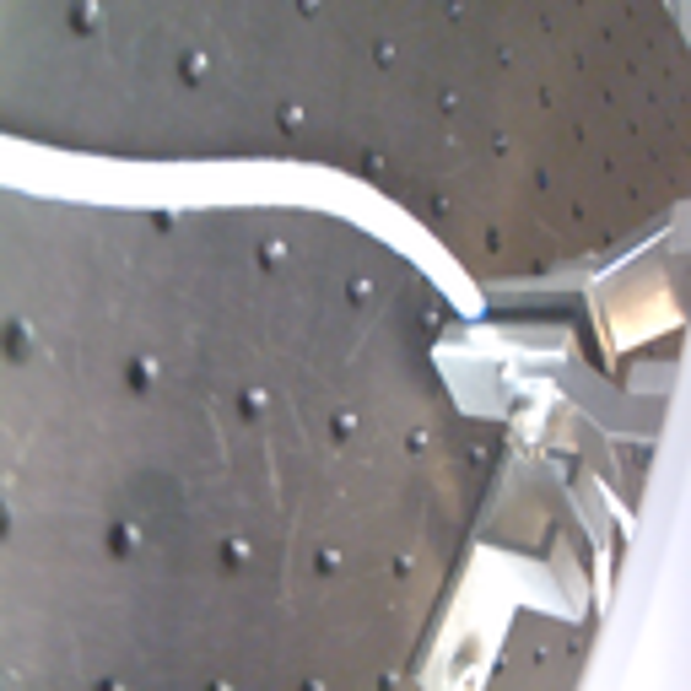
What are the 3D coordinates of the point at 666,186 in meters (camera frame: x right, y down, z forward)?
(0.169, -0.064, 0.264)

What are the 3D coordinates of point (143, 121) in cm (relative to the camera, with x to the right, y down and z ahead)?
(-4.0, -3.5, 10.8)

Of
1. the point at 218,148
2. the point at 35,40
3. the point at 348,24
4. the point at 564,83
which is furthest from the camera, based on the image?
the point at 564,83

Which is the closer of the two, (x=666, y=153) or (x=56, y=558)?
(x=56, y=558)

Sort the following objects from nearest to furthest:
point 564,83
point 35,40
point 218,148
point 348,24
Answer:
point 35,40, point 218,148, point 348,24, point 564,83

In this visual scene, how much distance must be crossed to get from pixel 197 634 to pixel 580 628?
0.160m

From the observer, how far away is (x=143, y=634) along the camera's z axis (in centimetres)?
10.6

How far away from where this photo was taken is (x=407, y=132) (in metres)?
0.151

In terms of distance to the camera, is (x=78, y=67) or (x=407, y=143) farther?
(x=407, y=143)

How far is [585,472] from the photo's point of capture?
0.155 metres

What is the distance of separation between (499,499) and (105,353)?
11.6 centimetres

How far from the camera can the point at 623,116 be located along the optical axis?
9.26 inches

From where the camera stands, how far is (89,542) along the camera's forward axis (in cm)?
10.1

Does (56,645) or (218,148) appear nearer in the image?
(56,645)

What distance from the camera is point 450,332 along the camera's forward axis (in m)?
0.138

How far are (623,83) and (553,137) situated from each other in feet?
0.252

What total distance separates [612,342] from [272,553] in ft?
0.285

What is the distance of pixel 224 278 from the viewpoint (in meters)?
0.118

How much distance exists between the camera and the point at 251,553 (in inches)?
4.78

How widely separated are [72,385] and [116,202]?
2.7cm

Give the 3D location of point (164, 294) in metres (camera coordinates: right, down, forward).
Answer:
(-0.035, -0.008, 0.110)

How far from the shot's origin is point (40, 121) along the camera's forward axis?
0.096 meters

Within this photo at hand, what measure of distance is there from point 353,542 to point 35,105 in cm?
10.2
